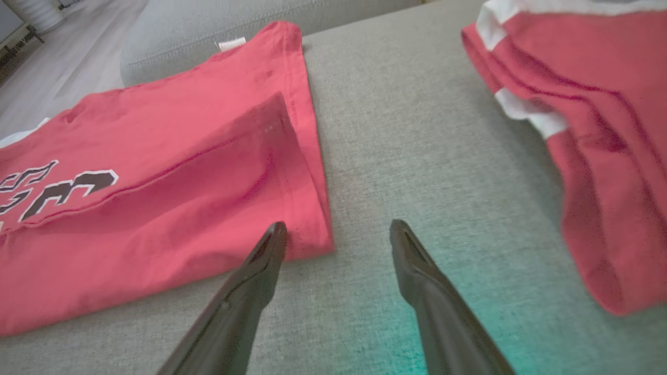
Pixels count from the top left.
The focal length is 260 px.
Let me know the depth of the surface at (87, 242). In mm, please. 138 millimeters
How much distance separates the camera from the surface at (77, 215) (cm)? 13.9 centimeters
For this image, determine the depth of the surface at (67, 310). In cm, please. 12.0 centimeters
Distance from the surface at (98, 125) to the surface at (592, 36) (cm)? 34.7 centimeters
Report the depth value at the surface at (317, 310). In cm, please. 10.7 centimeters
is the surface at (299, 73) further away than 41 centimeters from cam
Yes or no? no
